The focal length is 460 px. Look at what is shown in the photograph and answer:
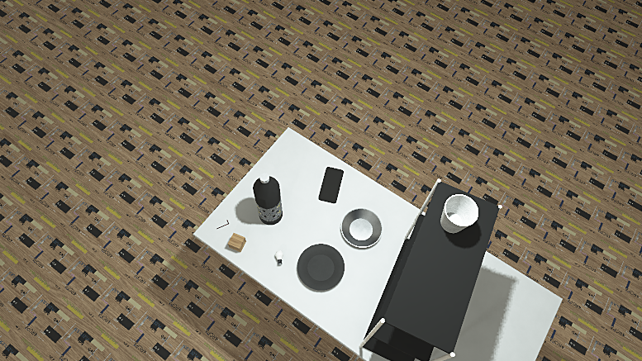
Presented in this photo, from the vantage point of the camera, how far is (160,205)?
8.595ft

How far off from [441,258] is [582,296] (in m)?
1.743

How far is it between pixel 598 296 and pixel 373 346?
162.0 centimetres

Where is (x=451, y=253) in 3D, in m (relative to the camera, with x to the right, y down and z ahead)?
(0.336, 0.187, 1.182)

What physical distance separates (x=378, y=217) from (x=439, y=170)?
46.63 inches

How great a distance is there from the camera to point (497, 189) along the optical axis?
2.729m

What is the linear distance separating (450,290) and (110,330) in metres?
1.862

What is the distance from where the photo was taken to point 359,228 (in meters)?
1.722

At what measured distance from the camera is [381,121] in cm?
291.8

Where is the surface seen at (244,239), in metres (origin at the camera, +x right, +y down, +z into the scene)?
(-0.273, 0.209, 1.649)

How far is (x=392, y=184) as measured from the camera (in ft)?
8.930

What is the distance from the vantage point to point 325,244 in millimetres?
1676

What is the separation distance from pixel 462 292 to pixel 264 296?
4.796 feet

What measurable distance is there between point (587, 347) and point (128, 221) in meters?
2.520

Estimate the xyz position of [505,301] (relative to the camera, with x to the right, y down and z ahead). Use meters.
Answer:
(0.652, 0.427, 1.621)

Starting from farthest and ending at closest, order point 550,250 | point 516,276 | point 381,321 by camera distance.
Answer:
point 550,250 > point 516,276 > point 381,321

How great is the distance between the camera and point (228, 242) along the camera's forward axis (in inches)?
64.59

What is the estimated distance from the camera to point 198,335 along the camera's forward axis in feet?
7.598

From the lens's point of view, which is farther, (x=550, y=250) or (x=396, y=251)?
(x=550, y=250)

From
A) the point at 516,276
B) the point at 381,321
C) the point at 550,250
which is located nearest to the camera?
the point at 381,321

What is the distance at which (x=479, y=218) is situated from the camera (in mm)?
1227

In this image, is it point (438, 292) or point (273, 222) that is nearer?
point (438, 292)
